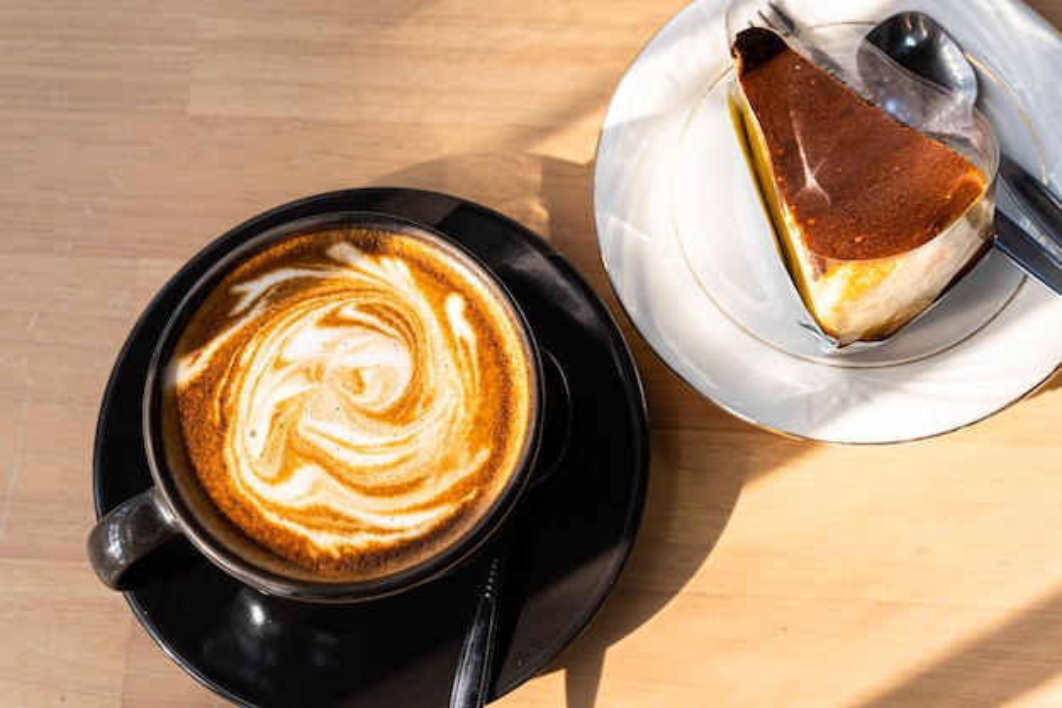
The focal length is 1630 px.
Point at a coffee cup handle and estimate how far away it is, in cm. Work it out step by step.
Pixel: (129, 535)
Opposite edges: (95, 573), (163, 501)
Size in the image = √((163 - 95)² + (573 - 501)²) = 99 px
True size ≈ 2.5 cm
Distance = focal length × true size / size in the image = 1630 × 2.5 / 99 = 41.2 cm
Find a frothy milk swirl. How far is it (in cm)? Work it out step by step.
Pixel: (346, 406)
Opposite edges: (180, 396), (523, 413)
Size in the image = √((523 - 180)² + (413 - 396)²) = 343 px
True size ≈ 9.1 cm
Distance = focal length × true size / size in the image = 1630 × 9.1 / 343 = 43.2 cm
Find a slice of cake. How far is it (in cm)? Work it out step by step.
Pixel: (855, 194)
Opposite edges: (743, 31), (930, 303)
Size in the image = √((930 - 743)² + (303 - 31)²) = 330 px
True size ≈ 9.3 cm
Distance = focal length × true size / size in the image = 1630 × 9.3 / 330 = 45.9 cm
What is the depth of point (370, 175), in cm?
50.4
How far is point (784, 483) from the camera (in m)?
0.475
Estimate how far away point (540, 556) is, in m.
0.452
